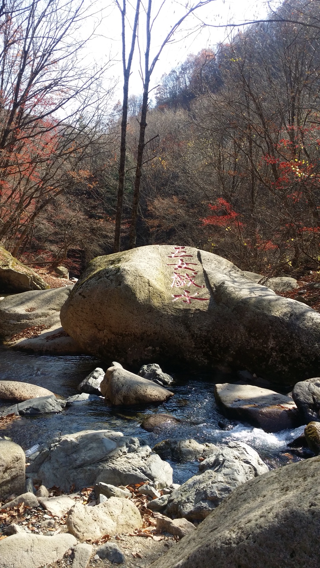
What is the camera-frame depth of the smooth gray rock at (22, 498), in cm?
289.5
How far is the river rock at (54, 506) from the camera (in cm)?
293.8
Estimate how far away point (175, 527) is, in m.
2.637
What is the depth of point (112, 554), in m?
2.340
